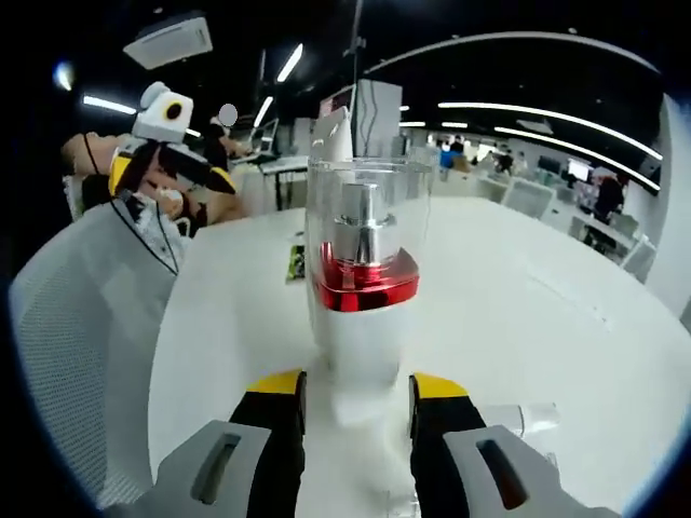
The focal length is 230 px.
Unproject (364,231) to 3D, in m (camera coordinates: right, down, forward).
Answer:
(0.002, -0.012, 0.075)

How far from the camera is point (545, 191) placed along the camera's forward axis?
1.212 metres

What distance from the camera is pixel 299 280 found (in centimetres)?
30.8

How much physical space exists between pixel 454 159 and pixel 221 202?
8.876 feet

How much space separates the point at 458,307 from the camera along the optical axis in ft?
0.874

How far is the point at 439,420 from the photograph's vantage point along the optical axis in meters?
0.067

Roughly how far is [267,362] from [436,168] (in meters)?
3.103

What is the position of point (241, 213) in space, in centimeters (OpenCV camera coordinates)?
(-90.0, -42.7, 155.1)

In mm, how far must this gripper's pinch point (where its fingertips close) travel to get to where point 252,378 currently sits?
120

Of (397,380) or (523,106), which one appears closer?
(397,380)

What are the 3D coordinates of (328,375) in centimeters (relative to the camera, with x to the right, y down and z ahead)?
(-2.6, 9.2, 18.1)

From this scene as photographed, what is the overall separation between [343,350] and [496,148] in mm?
5965

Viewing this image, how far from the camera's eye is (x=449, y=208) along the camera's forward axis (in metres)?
0.707

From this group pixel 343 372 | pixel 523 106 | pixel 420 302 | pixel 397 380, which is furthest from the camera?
pixel 523 106

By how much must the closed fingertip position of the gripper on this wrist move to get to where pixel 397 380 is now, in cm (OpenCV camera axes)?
(2.2, 4.1, 5.1)

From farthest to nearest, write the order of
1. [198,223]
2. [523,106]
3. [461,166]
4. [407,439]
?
1. [523,106]
2. [461,166]
3. [198,223]
4. [407,439]

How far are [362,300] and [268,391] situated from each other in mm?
56

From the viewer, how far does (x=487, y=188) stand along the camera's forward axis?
2120 mm

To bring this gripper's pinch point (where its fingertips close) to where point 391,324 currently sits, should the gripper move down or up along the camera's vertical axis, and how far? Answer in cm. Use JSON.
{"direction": "up", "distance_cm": 3.4}

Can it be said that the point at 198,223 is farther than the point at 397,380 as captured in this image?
Yes

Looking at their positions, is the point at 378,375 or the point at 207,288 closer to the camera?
the point at 378,375

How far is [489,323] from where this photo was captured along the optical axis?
0.784 ft

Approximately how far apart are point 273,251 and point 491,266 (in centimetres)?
39.2

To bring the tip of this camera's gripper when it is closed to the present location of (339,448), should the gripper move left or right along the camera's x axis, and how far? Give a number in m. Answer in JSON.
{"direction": "left", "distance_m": 0.025}

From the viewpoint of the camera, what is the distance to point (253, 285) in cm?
29.1

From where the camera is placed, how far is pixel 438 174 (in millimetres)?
2707

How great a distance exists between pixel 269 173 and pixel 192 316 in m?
0.465
